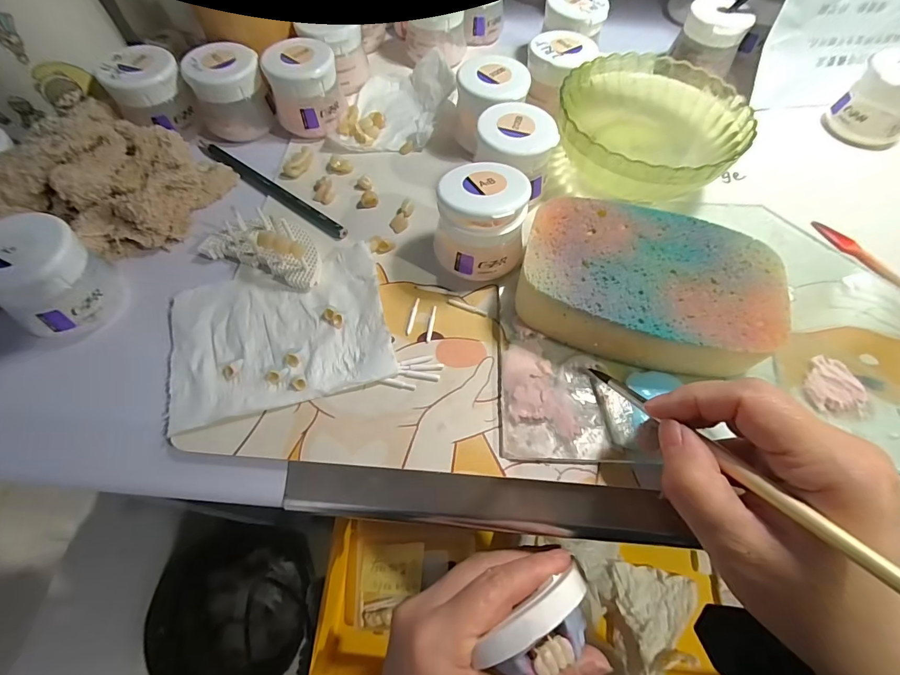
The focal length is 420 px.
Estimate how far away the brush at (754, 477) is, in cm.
14.8
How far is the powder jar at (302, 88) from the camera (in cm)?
31.1
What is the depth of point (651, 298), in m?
0.21
